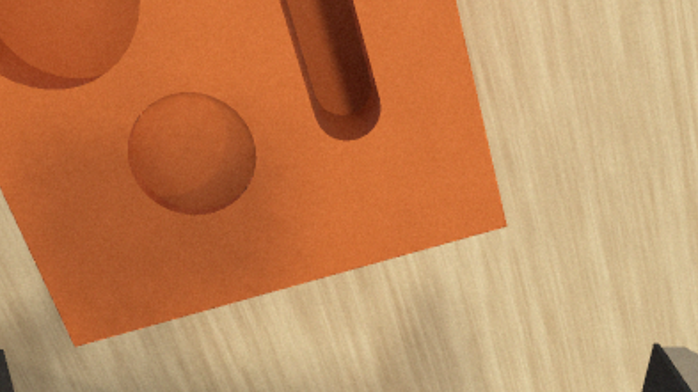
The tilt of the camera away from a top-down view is 18°.
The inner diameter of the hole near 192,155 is 27mm.
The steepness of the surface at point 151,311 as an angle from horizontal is 0°.
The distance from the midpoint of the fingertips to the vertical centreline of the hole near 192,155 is 38mm.
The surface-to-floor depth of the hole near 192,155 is 4mm.
